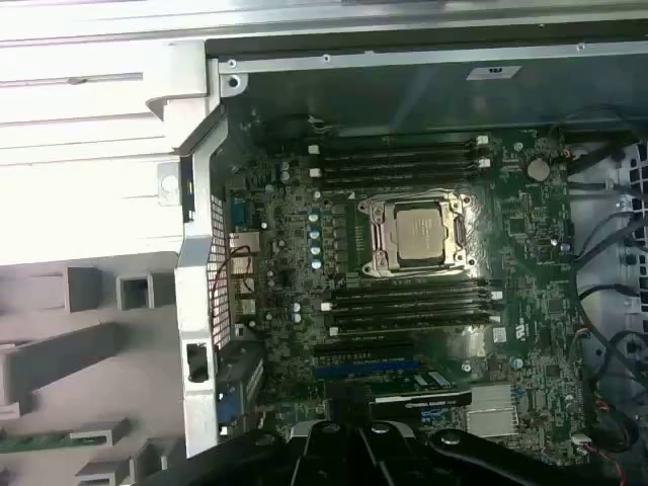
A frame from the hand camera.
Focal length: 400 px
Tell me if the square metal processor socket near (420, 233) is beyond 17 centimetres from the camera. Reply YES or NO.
YES
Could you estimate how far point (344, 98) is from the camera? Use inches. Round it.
approximately 11 inches
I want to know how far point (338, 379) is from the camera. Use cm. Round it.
approximately 35 centimetres
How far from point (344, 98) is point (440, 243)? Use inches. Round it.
approximately 6 inches
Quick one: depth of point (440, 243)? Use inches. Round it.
approximately 14 inches
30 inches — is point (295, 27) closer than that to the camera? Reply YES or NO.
YES
